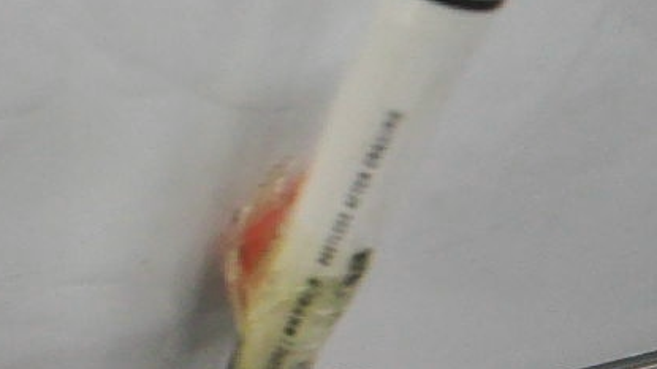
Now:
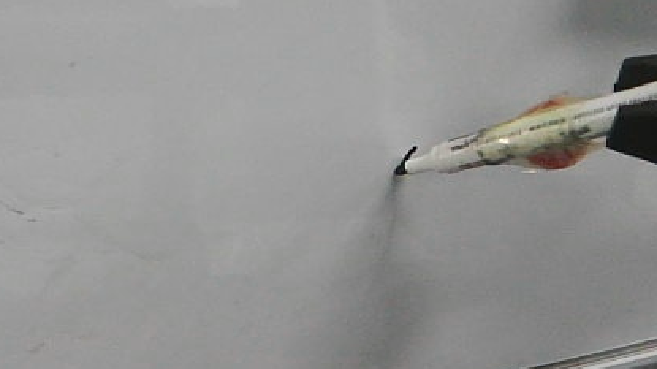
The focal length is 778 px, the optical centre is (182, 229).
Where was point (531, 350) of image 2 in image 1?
out of view
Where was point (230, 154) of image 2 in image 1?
out of view
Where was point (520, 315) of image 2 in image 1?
out of view
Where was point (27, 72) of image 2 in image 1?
out of view
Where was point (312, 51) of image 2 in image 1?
out of view
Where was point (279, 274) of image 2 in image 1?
[488, 139]
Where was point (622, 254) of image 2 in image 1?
out of view
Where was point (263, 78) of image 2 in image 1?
out of view
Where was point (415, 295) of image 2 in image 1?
out of view
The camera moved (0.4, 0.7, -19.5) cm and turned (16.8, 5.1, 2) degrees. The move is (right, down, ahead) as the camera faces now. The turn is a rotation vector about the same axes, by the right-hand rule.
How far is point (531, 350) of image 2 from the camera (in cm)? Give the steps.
Match in image 1: out of view, so can't triangulate
Estimated depth: about 46.3 cm
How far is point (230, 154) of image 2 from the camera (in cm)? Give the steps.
Match in image 1: out of view, so can't triangulate
Estimated depth: about 32.6 cm
